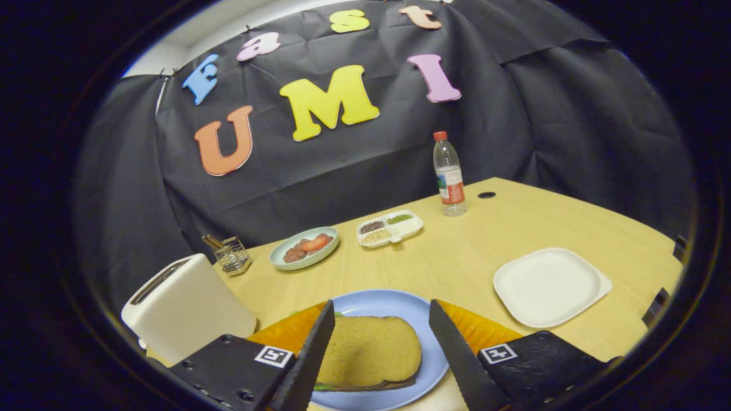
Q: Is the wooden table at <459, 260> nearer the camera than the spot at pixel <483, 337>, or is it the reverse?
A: spot at pixel <483, 337>
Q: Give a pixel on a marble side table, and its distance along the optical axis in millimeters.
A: Not in view
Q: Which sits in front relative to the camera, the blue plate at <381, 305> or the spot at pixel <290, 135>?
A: blue plate at <381, 305>
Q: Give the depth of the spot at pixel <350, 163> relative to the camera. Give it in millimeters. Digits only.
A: 798
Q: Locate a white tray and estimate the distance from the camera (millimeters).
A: <549, 286>, 170 millimeters
